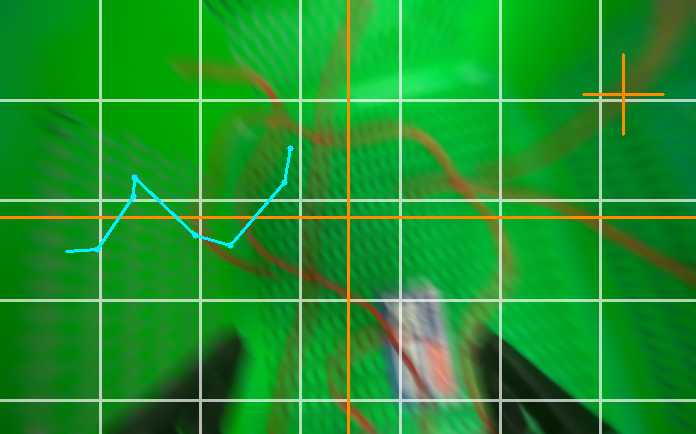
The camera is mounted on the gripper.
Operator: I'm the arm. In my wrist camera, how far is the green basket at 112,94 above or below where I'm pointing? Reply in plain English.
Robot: Target offset 3.2 inches up.
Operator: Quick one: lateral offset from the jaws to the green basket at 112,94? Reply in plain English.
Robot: Something like 4.0 inches to the left.
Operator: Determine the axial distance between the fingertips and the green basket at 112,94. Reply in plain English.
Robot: Around 1.9 inches forward.
